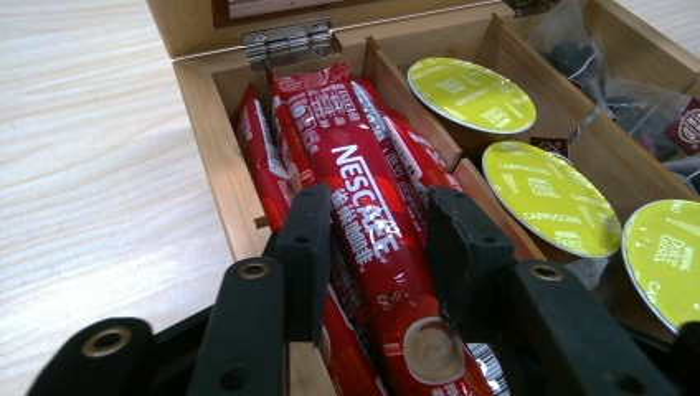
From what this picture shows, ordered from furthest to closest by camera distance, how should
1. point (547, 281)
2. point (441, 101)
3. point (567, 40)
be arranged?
point (567, 40), point (441, 101), point (547, 281)

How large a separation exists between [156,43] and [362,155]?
0.233 m

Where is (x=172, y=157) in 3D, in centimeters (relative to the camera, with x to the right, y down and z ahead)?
(-10.0, -2.3, 20.1)

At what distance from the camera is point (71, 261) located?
0.164 meters

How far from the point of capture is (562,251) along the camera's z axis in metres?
0.106

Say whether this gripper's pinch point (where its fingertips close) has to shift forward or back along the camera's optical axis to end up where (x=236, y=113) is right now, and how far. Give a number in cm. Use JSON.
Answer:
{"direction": "forward", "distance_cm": 3.0}

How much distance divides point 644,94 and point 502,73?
68mm

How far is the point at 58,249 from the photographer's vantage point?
0.166m

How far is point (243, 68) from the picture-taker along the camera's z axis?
13.7 cm

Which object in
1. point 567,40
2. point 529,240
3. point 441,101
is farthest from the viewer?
point 567,40

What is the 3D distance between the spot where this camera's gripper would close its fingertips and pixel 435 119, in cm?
4.5

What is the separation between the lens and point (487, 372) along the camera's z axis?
0.080 metres

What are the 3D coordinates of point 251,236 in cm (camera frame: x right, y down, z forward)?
(-2.7, 1.1, 9.8)

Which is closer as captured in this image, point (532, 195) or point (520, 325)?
point (520, 325)

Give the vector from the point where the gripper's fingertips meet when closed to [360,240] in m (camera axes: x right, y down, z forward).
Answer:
(-0.007, 0.003, -0.025)

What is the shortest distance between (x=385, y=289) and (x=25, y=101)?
0.833 feet

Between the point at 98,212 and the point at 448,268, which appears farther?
the point at 98,212

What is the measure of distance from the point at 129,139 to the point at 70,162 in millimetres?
31

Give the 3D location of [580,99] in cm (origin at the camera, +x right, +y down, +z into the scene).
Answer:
(9.6, -4.1, 14.8)

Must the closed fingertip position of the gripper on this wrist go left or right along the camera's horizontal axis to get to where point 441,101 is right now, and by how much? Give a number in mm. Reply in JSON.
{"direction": "right", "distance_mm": 24}

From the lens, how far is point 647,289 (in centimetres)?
9.8

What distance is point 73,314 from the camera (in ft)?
0.498

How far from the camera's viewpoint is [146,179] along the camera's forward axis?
0.630 feet

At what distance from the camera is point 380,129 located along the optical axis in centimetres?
10.9

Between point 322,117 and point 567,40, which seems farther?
point 567,40

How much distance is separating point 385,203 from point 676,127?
15.5cm

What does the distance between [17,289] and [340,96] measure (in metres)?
0.164
